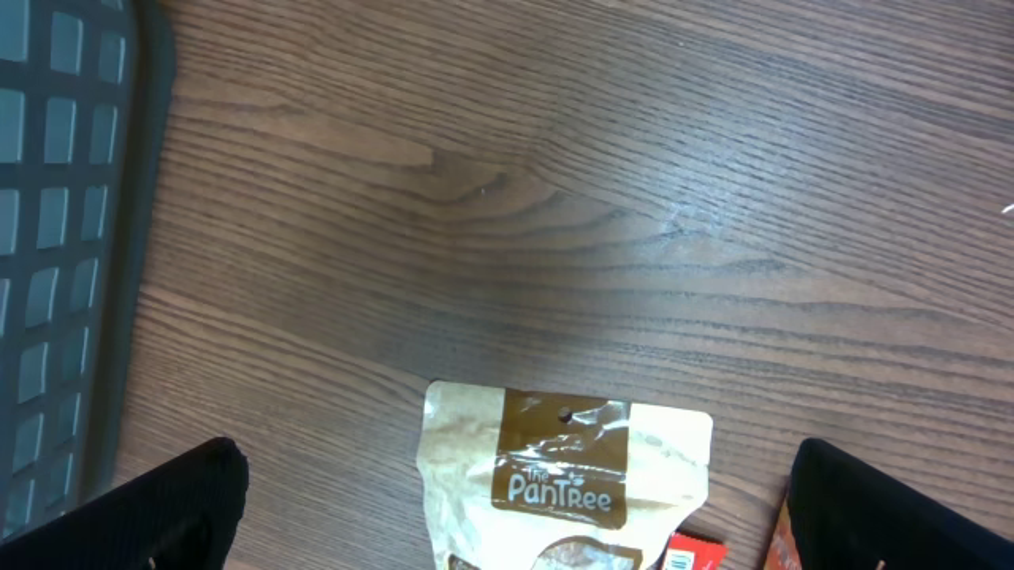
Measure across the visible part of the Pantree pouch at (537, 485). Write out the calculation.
Physical size ≈ 15.3 cm
Endpoints: (422, 473), (702, 502)
Size in pixels = √((702 - 422)² + (502 - 473)²) = 281 px
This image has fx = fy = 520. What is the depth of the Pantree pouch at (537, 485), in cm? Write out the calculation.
Distance from the camera = focal length · physical size / size in pixels = 520 · 15.3 / 281 = 28.3 cm
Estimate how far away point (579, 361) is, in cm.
28.0
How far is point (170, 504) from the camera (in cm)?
7.6
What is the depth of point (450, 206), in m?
0.272
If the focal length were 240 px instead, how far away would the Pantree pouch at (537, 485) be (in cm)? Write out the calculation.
Distance from the camera = focal length · physical size / size in pixels = 240 · 15.3 / 281 = 13.1 cm
